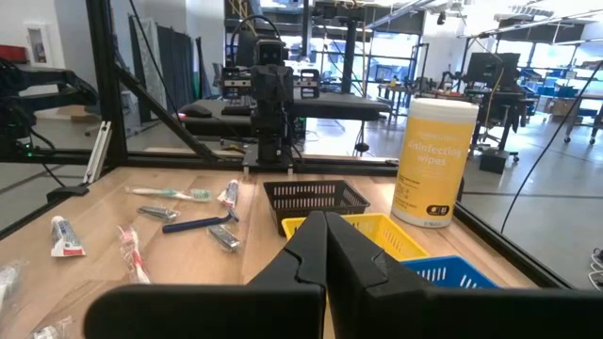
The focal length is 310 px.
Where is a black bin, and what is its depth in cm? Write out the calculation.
Position in the image: (298, 198)
Edge pixels: (272, 210), (350, 187)
Size in the image = √((350 - 272)² + (210 - 187)²) = 81 px
Physical size ≈ 14.3 cm
Distance = focal length × physical size / size in the image = 310 × 14.3 / 81 = 54.7 cm
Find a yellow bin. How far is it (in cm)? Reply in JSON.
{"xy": [373, 224], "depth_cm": 44.6}
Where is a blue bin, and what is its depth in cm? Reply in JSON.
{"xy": [447, 271], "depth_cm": 34.5}
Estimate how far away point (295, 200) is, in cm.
54.4
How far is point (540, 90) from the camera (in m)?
4.47
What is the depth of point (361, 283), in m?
0.06
